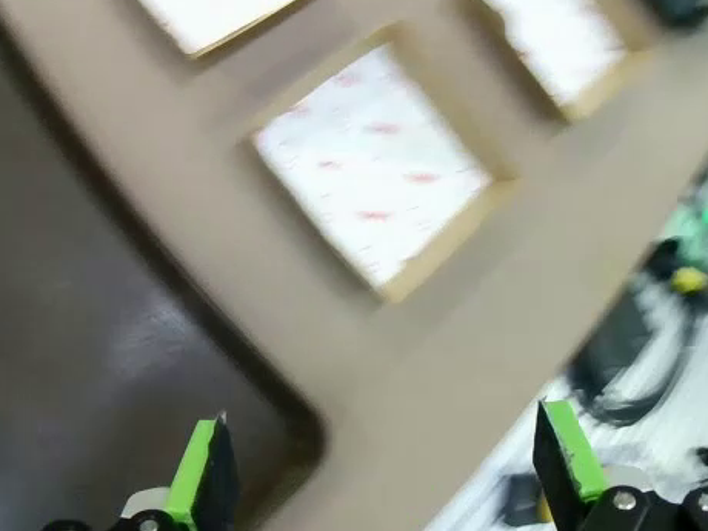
does the spot at [240, 150] sit closer to the lens than the spot at [621, 157] does -> Yes
what is distance of the spot at [674, 260] to the camera -> 61.8 centimeters
What's the range from the camera to the spot at [599, 356]? -> 59.4 centimeters
